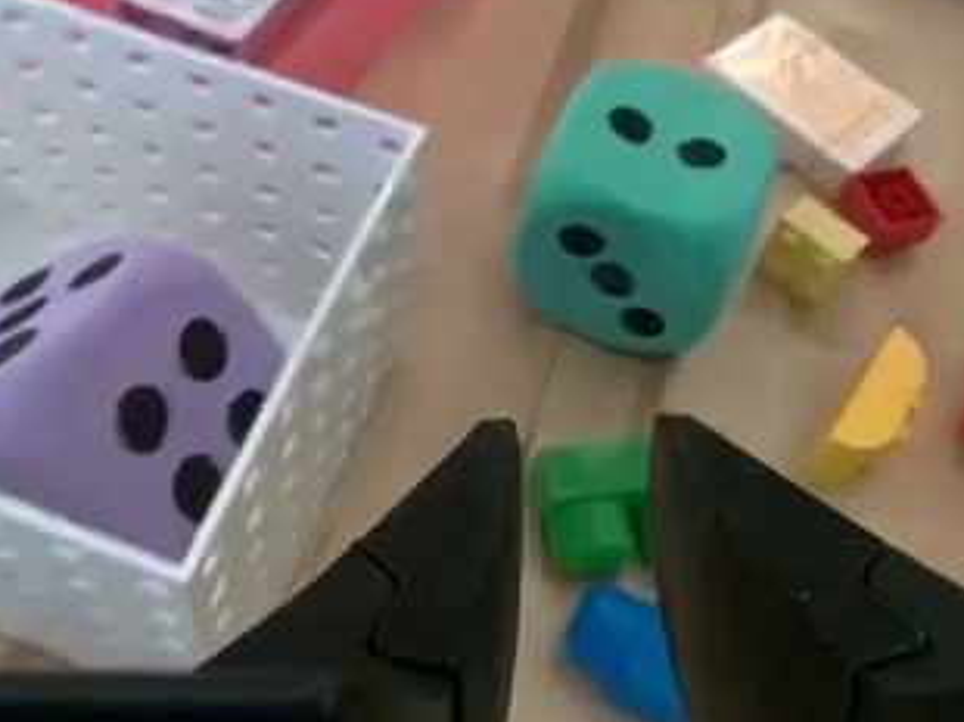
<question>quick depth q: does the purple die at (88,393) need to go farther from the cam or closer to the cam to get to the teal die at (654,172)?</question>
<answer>farther</answer>
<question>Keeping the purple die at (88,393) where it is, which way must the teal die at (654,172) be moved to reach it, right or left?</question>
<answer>left</answer>
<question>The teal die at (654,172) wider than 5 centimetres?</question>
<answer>Yes.</answer>
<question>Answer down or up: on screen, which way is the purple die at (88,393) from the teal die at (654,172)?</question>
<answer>down</answer>
